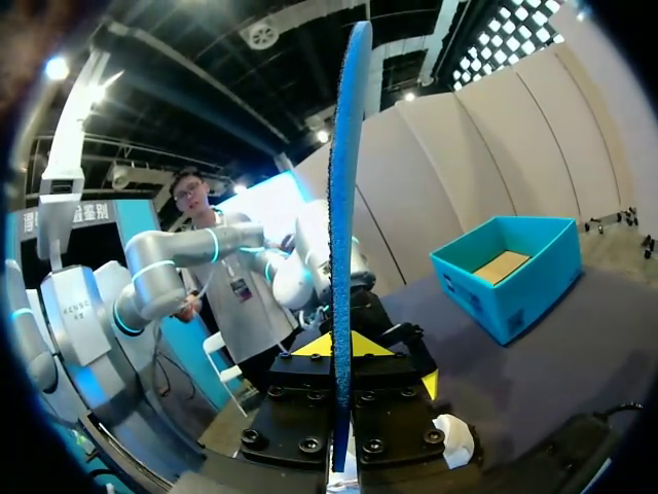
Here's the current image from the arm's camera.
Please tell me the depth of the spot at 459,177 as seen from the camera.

roughly 1.61 m

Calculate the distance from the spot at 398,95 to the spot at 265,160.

roughly 4.19 m

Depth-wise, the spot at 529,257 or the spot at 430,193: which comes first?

the spot at 529,257

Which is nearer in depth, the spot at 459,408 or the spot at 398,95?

the spot at 459,408

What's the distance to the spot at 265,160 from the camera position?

roughly 5.33 m

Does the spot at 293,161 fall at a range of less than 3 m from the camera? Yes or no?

no

